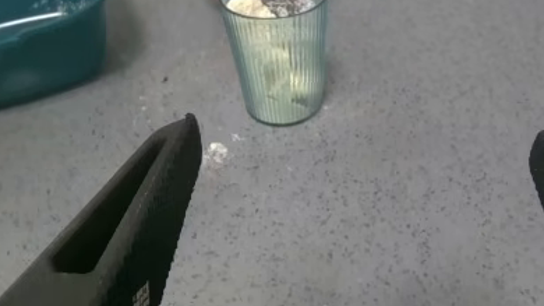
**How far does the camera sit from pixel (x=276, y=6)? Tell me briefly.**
I'd say 40.0 centimeters.

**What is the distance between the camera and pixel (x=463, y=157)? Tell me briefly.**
Approximately 35.4 centimeters.

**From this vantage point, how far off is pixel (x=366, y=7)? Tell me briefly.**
It's roughly 54.2 centimeters from the lens.

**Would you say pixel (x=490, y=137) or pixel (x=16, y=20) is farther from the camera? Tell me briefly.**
That would be pixel (x=16, y=20).

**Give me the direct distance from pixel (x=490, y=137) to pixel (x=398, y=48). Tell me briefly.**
Roughly 15.5 centimeters.

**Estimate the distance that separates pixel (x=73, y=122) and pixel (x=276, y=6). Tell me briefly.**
It comes to 21.2 centimeters.

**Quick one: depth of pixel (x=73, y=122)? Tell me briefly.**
Somewhere near 43.4 centimeters.

